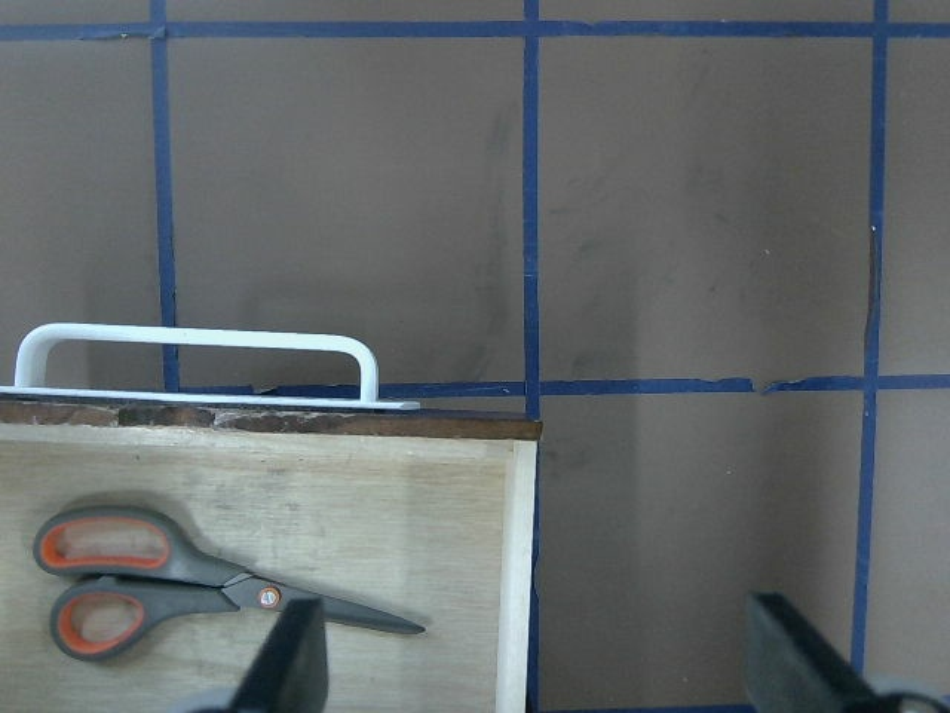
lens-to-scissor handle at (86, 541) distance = 346 mm
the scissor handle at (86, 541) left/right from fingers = Left by 211 mm
